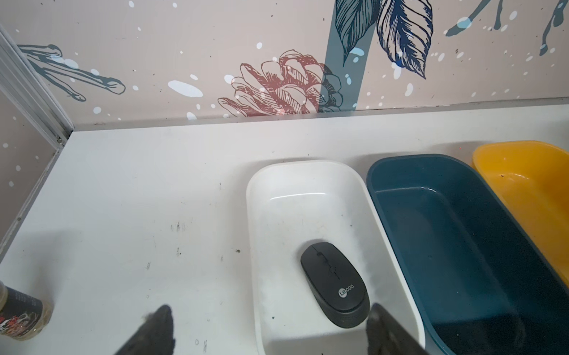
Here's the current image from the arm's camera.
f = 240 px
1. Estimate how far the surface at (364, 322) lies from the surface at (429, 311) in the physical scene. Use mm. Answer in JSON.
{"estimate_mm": 82}
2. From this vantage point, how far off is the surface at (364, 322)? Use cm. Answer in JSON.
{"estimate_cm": 29}
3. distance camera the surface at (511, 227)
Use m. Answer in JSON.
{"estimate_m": 0.32}
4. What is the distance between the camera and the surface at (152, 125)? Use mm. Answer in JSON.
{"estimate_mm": 498}
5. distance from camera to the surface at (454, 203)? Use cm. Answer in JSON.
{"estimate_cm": 39}
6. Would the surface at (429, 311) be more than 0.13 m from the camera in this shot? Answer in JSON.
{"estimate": true}
